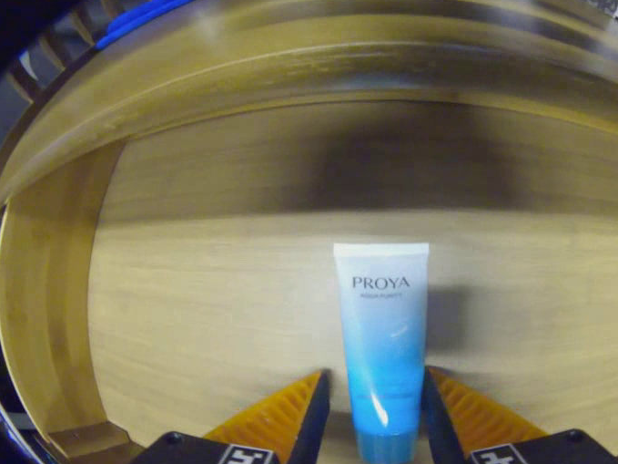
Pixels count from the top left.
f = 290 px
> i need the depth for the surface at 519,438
5.4 centimetres
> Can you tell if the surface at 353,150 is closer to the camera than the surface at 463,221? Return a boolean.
False
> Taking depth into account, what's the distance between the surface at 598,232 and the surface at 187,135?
30.1 centimetres
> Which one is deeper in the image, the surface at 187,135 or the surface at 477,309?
The surface at 187,135
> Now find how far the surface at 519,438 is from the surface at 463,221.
12.5 centimetres
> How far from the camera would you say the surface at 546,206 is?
12.9 centimetres
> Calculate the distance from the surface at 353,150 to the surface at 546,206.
12.1 centimetres
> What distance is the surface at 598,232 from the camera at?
11.4 centimetres
